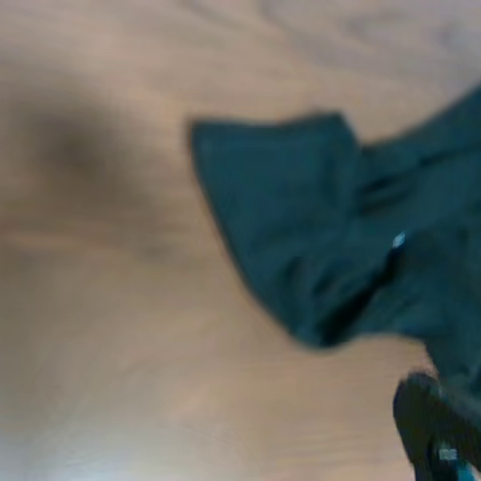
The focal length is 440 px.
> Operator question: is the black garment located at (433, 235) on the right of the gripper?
yes
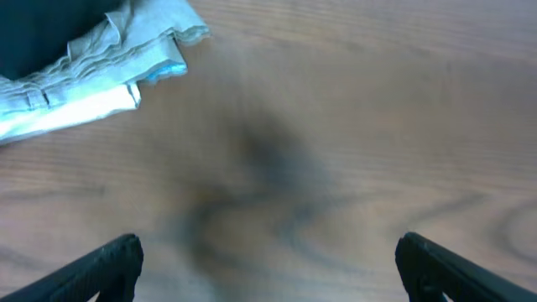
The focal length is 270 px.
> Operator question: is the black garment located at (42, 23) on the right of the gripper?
no
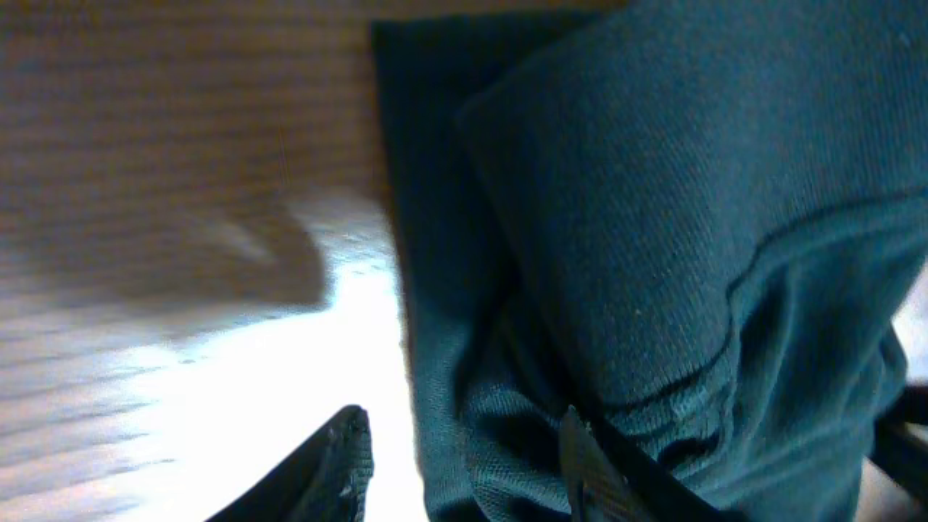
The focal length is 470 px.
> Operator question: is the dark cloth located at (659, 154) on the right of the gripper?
yes
